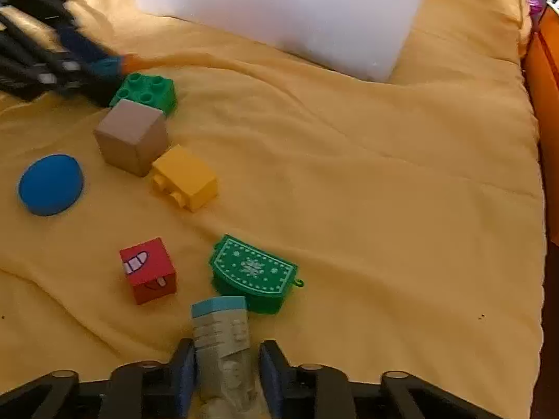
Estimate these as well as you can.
In a horizontally flipped, selfie-style version of this photo, is the green studded brick @ 150,90 on the left or right? Right
If the image were flipped only top to bottom, which side of the green patterned block @ 246,271 would the blue disc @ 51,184 be on, left or right? Left
If a reach ended at the blue disc instead of the green studded brick @ 150,90, which way must the arm go to fix it, right or left? Right
Would a line sliding down from the top of the photo reach the green patterned block @ 246,271 before the blue disc? No
Which word wrongly describes where the red printed cube @ 150,271 is relative to the green patterned block @ 246,271, left or right? Right
If you index the photo as a matrix with rows counted from the top, does the blue disc sit in an earlier row than the green patterned block @ 246,271? Yes
